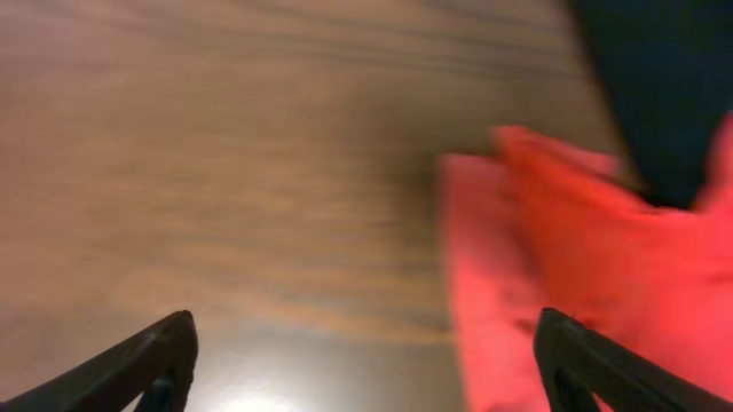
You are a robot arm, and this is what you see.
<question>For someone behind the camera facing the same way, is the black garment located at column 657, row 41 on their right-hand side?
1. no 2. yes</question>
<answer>2. yes</answer>
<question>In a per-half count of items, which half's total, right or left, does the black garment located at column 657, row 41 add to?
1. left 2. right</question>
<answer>2. right</answer>
